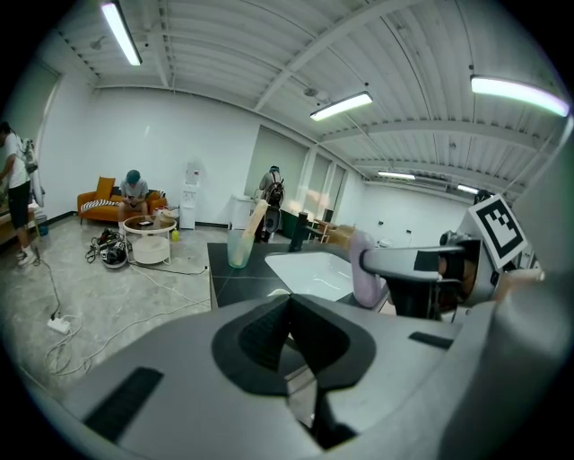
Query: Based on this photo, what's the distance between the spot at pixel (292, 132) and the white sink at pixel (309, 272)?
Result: 3.48 m
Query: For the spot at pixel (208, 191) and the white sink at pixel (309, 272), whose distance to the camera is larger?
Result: The spot at pixel (208, 191)
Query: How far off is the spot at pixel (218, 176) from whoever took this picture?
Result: 2.41 m
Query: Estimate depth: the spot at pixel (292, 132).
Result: 2.91 m
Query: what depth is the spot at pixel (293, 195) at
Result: 3.54 m
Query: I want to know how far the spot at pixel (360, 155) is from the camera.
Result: 3.49 m
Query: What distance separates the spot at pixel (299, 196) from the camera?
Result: 3.56 m
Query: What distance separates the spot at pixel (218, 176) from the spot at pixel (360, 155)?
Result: 3.89 m
